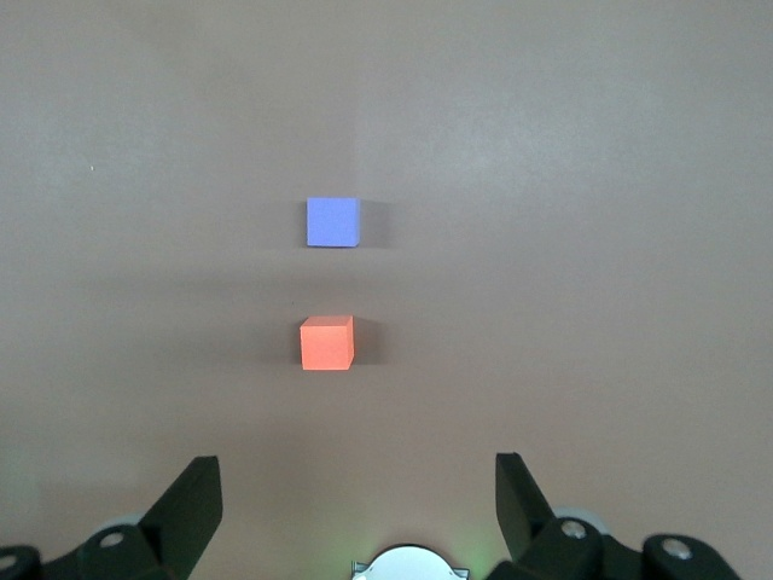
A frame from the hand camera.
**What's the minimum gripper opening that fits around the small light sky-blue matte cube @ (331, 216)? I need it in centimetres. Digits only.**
6.6

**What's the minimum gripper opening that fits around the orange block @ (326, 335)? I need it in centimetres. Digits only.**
6.9

